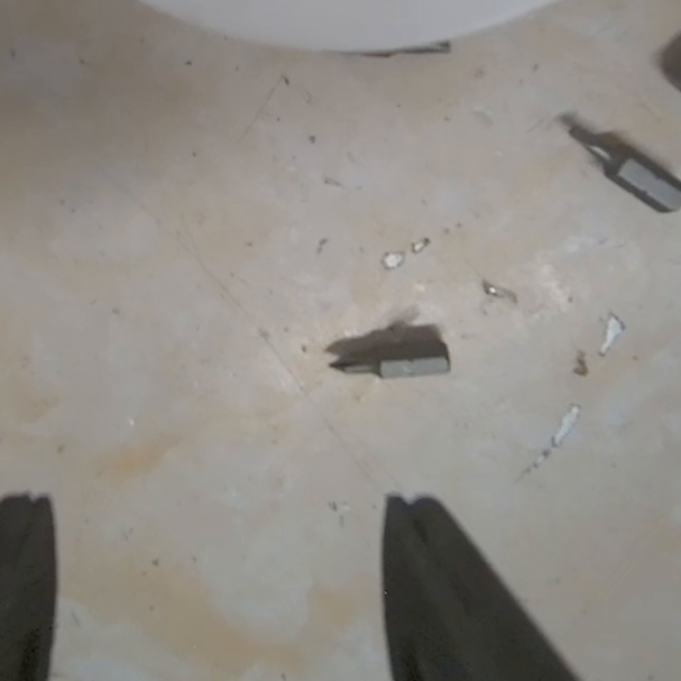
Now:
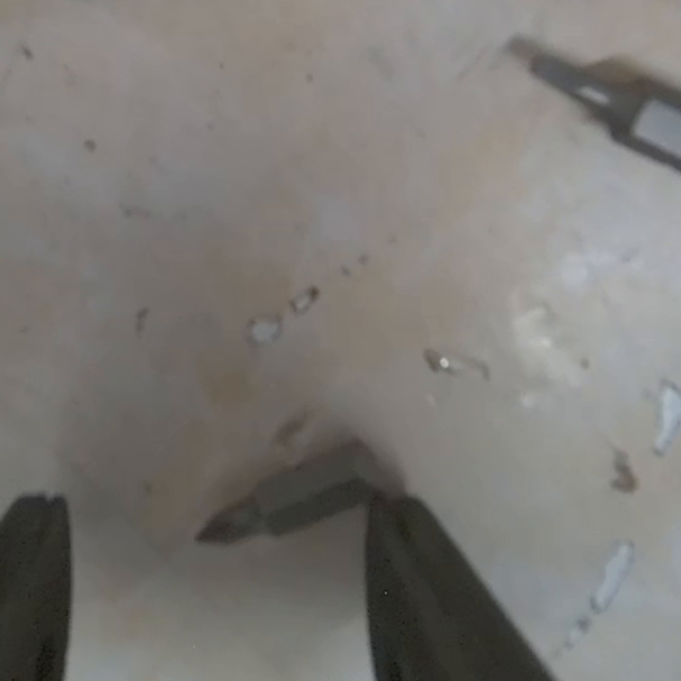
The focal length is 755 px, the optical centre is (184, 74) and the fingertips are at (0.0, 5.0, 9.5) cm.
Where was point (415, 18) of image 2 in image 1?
[510, 95]
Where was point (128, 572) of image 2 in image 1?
[280, 400]
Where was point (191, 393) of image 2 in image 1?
[342, 293]
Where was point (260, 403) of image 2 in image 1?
[383, 303]
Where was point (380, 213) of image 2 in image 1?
[472, 200]
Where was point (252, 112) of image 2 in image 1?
[411, 134]
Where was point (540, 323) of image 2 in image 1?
[550, 273]
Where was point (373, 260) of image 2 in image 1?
[463, 226]
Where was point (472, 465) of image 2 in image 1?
[498, 351]
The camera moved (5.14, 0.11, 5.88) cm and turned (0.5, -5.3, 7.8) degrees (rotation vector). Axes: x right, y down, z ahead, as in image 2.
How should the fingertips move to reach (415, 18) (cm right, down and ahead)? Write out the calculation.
Same point in image 1: (510, 95)
Lens distortion: small
With the camera's turn undone = (510, 95) rotated by (-0.5, 5.3, -7.8) degrees = (597, 51)
Disparity in x = 597 - 415 = 182 px
Pixels from centre = 597 - 184 = 413 px
Depth = (focal length × move right - pixels from centre × move ahead) / disparity = (755 × 5.14 - 413 × 5.88) / 182 = (3880.7 - 2428.44) / 182 = 1452.26 / 182 = 8.0 cm
Right of the camera = (x - centre x) × depth / focal length = (415 - 184) × 8.0 / 755 = 2.4 cm
Down from the camera = (y - centre y) × depth / focal length = (18 - 74) × 8.0 / 755 = -0.6 cm
From the fingertips = (right, down, depth) - fingertips = (2.4, -0.6, 8.0) - (0.0, 5.0, 9.5) = (2.4, -5.6, -1.5) cm
Between the fingers? no
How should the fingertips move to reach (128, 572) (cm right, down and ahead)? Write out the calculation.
Same point in image 1: (280, 400)
Lens distortion: small
With the camera's turn undone = (280, 400) rotated by (-0.5, 5.3, -7.8) degrees = (398, 393)
Disparity in x = 398 - 128 = 270 px
Pixels from centre = 398 - 184 = 214 px
Depth = (focal length × move right - pixels from centre × move ahead) / disparity = (755 × 5.14 - 214 × 5.88) / 270 = (3880.7 - 1258.32) / 270 = 2622.38 / 270 = 9.7 cm
Right of the camera ≈ -0.7 cm
Down from the camera ≈ 6.0 cm
From the fingertips = (right, down, depth) - fingertips = (-0.7, 6.0, 9.7) - (0.0, 5.0, 9.5) = (-0.7, 1.0, 0.2) cm
Between the fingers? yes
